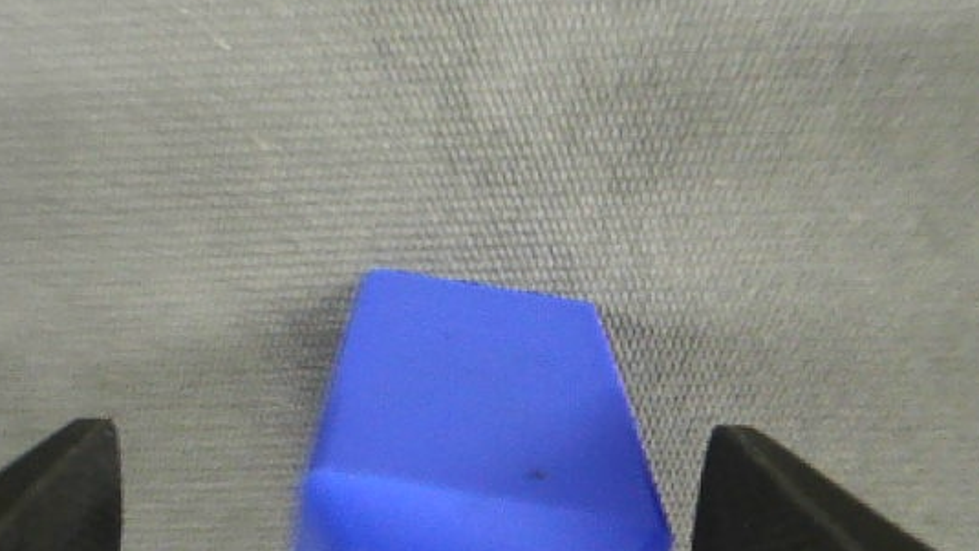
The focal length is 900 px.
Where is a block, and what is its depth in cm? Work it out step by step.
Location: (482, 550)
Opposite edges: (300, 496), (668, 545)
Size in pixels = √((668 - 300)² + (545 - 496)²) = 371 px
Actual size ≈ 4.1 cm
Depth = focal length × actual size / size in pixels = 900 × 4.1 / 371 = 9.9 cm
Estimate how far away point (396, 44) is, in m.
0.152
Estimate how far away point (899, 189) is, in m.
0.152
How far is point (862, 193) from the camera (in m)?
0.153
